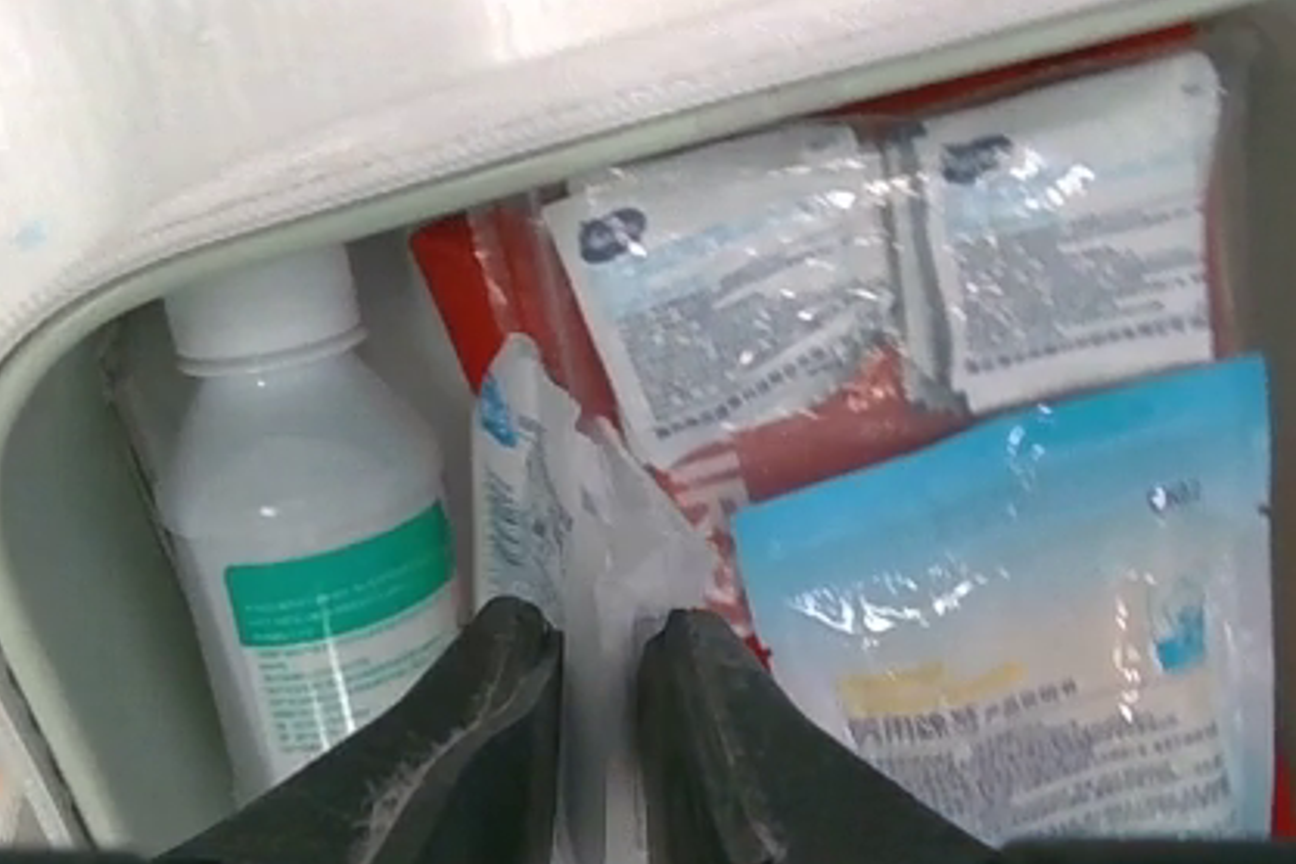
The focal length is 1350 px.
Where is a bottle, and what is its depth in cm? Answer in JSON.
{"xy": [306, 498], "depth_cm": 20.2}
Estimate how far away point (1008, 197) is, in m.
0.21
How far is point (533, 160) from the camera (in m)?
0.16
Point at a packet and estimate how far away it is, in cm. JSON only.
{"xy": [1011, 588], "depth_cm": 23.1}
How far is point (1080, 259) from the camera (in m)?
0.21
